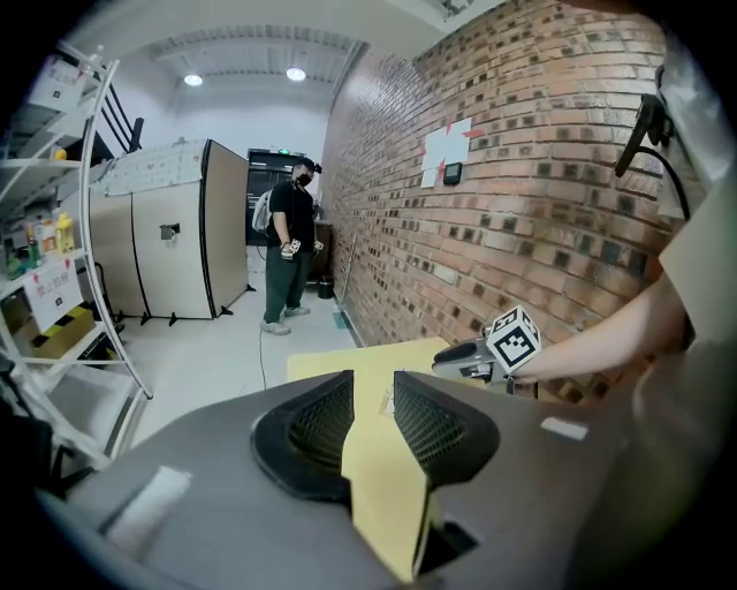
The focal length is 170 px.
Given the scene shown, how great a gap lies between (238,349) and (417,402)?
1.75 metres

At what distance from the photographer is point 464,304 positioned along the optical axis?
620 millimetres

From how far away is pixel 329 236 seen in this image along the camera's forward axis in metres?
2.57

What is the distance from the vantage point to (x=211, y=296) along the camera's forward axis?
4.722ft

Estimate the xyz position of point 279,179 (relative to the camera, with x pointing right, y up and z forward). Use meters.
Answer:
(-2.733, 3.314, 4.323)

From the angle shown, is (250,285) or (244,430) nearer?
(244,430)

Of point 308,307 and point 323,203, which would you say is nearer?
point 308,307

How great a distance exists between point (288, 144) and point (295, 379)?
241.85 inches

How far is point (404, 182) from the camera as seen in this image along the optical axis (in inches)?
37.17

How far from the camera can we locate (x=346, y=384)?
99 millimetres

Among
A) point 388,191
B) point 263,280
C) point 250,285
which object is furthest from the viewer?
point 263,280

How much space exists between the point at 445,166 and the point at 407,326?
834mm

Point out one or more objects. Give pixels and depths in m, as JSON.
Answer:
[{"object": "person", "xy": [289, 248], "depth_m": 1.351}]

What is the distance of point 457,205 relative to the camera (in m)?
0.62

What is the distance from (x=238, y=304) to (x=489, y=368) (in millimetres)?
2493

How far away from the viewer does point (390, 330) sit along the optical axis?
1119 millimetres

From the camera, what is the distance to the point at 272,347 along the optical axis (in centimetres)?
142.1

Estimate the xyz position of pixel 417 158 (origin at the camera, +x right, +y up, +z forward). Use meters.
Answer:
(0.259, 0.736, 0.818)
